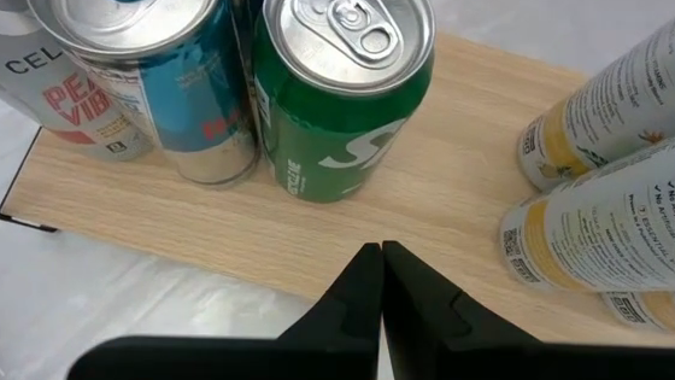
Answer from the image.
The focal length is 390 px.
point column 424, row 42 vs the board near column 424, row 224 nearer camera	point column 424, row 42
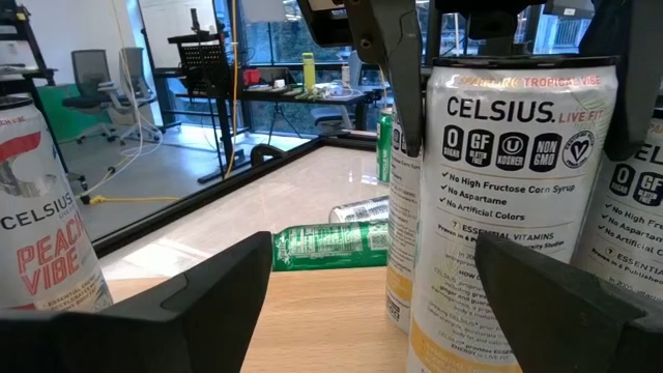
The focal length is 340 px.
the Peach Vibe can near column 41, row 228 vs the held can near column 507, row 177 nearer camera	held can
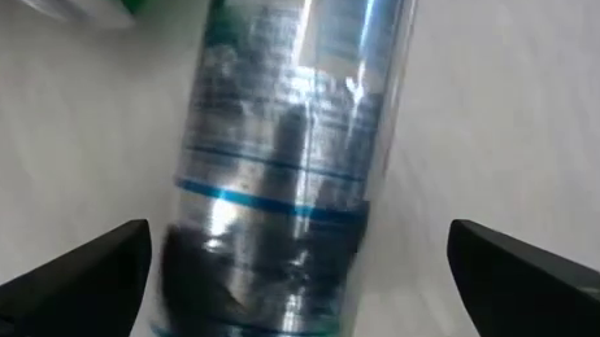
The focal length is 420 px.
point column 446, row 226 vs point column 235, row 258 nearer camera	point column 235, row 258
